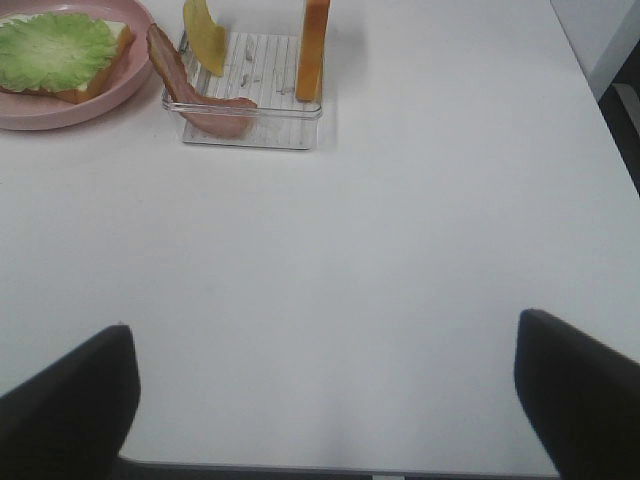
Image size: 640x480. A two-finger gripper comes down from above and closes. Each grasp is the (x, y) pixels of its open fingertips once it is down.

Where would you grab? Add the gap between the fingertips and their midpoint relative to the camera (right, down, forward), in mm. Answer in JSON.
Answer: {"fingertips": [[152, 99], [260, 99]], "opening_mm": 90, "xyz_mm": [-96, -104, 427]}

